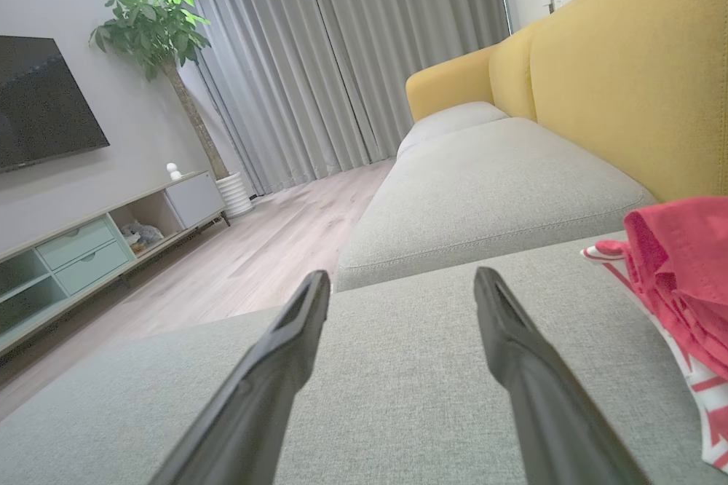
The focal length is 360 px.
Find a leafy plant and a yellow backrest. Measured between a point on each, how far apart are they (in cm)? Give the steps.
Leafy plant: at (149, 32), depth ≈ 261.7 cm
Yellow backrest: at (696, 61), depth ≈ 43.6 cm
Difference across the image ≈ 265.0 cm
Depth difference = 261.7 - 43.6 = 218.1 cm
Total distance = √(difference across the image² + depth difference²) = √(265.0² + 218.1²) = 343.2 cm
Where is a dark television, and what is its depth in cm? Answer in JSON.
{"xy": [13, 119], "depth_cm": 182.5}
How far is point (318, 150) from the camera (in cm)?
373.0
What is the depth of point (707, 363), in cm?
15.8
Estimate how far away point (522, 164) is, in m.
0.748
